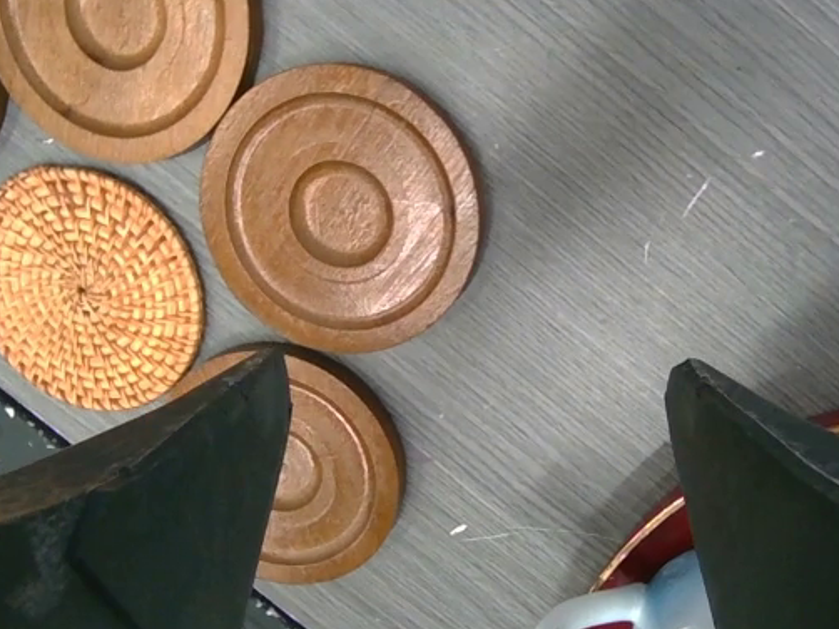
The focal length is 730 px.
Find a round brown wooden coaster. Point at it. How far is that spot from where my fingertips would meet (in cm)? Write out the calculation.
Where the fingertips would meet: at (476, 371), depth ≈ 14.9 cm
Round brown wooden coaster: at (340, 206), depth ≈ 27.2 cm
Forward = object depth - fingertip depth = 27.2 - 14.9 = 12.3 cm
Right of the fingertips ≈ -5.4 cm
Down from the fingertips ≈ -4.7 cm
Straight-line distance = sqrt(forward^2 + right^2 + down^2) = sqrt(12.3^2 + (-5.4)^2 + (-4.7)^2) = 14.2 cm
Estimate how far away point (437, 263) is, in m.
0.271
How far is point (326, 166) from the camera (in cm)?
26.7
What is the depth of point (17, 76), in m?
0.279
